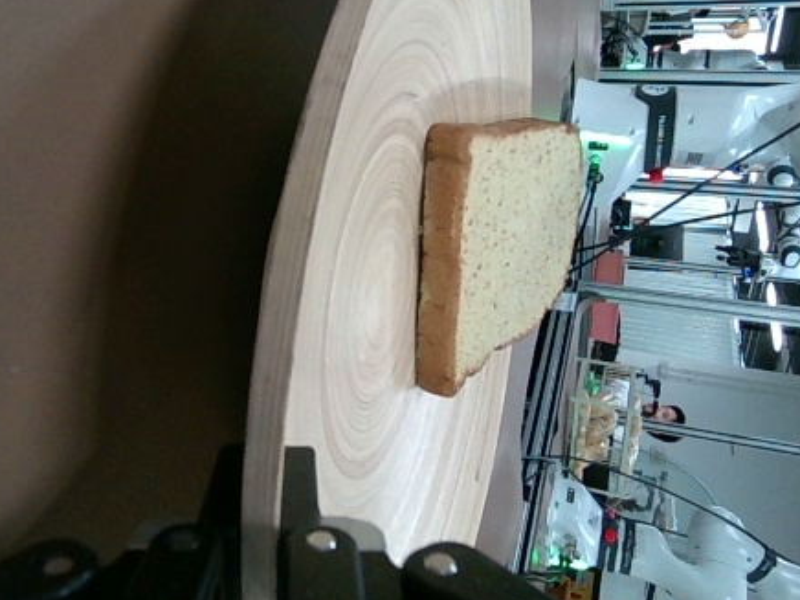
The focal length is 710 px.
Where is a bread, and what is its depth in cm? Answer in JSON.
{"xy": [503, 184], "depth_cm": 30.4}
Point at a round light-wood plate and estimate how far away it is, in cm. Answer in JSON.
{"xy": [426, 46], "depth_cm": 25.2}
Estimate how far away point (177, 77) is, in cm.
16.4
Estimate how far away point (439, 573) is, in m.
0.11
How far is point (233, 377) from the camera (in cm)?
20.2
